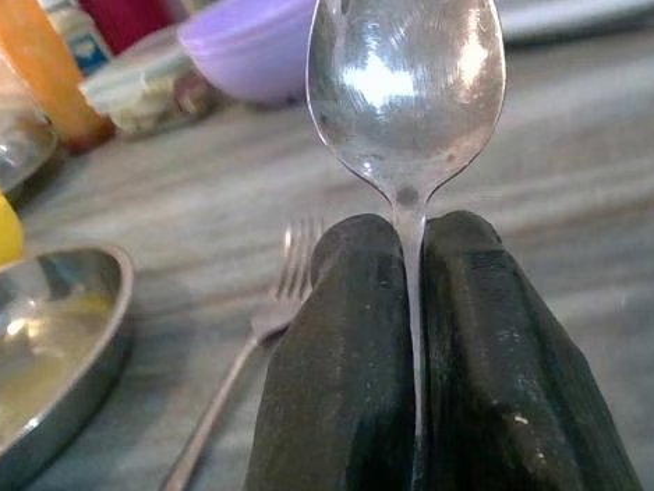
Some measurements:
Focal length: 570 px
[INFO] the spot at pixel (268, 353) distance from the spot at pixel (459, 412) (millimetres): 168
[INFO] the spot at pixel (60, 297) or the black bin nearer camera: Not in the image
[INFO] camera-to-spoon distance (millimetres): 111
